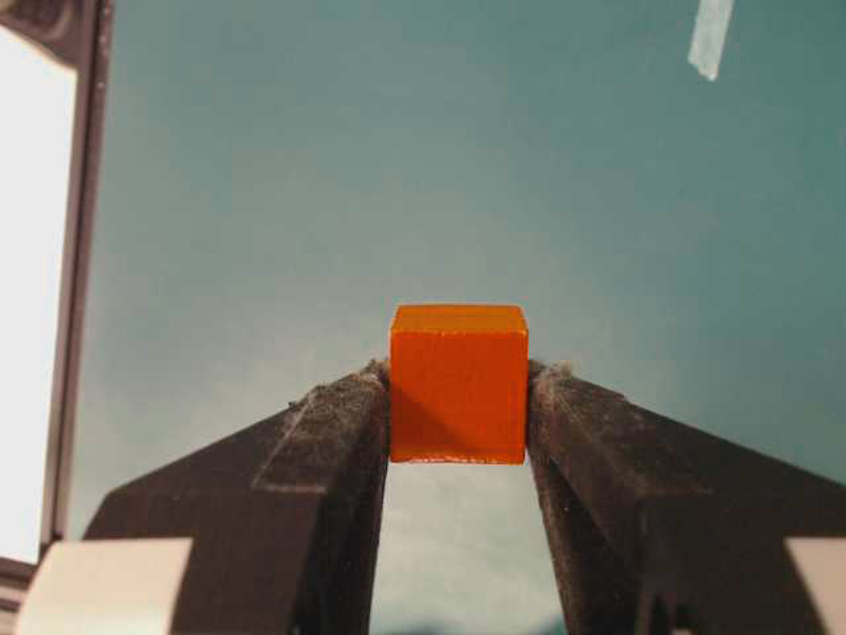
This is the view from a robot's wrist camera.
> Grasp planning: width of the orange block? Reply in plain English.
The orange block is roughly 0.022 metres across.
